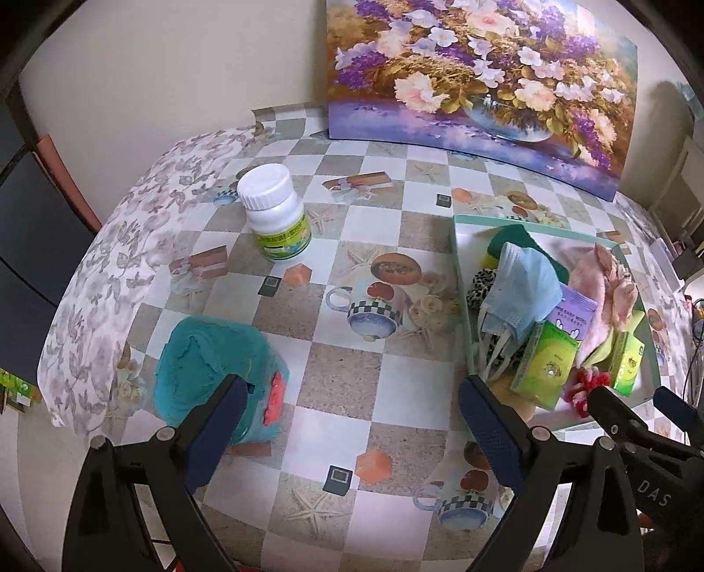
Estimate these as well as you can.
| the teal soft pack z-depth | 14.9 cm. |
| the green label at <284, 240> / the point at <408, 309> distance | 13.7 cm. |
| viewer distance to the point at <295, 287> | 27.7 cm. |
| the point at <342, 106> z-depth | 37.0 cm. |
